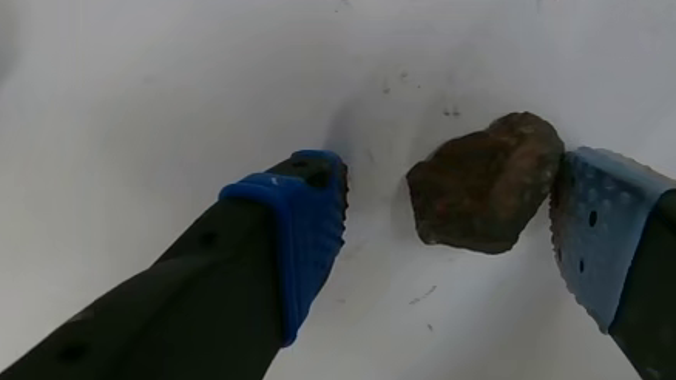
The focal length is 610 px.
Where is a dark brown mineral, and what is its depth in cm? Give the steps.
Location: (477, 192)
Opposite edges: (415, 224), (560, 158)
Size in pixels = sqrt((560 - 415)**2 + (224 - 158)**2) = 159 px
Real size ~ 2.9 cm
Distance = focal length * real size / size in pixels = 610 * 2.9 / 159 = 11.1 cm
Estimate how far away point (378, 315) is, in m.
0.132
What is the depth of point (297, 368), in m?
0.138
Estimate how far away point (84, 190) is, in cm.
11.9
